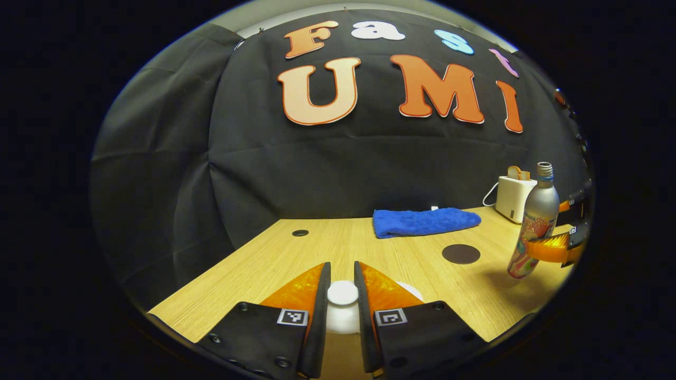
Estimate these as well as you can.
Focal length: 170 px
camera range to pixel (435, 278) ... 23 cm
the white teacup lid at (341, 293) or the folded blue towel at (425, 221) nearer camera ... The white teacup lid
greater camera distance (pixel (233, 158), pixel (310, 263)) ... Pixel (233, 158)
